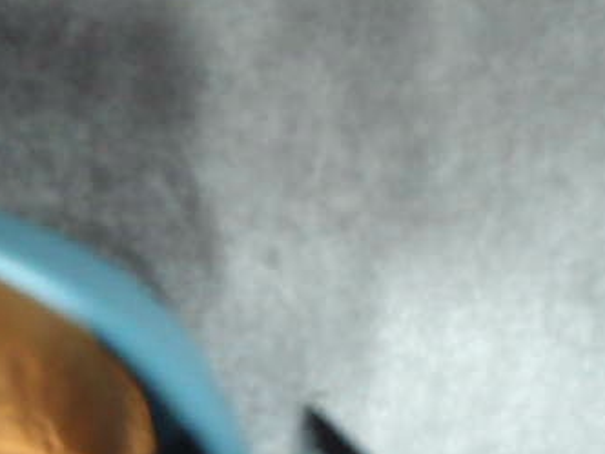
How far apart are point (542, 183) and point (494, 196) in real space, point to point? Use inches.

0.3

Straight-line distance, point (99, 70) to point (507, 433)? Use inches.

4.1

Along the viewing direction, how far away is point (294, 77)? Use inches.

5.8

If you measured straight from point (294, 77) to point (467, 59) with a ruler, what would you get? Use inches.

1.2

camera to point (494, 196) distance pls
Use inches.

5.9

How far back from the lens is point (123, 361)? Use inches.

5.4

Is it more than 10 inches from the camera to point (467, 59)?

No.

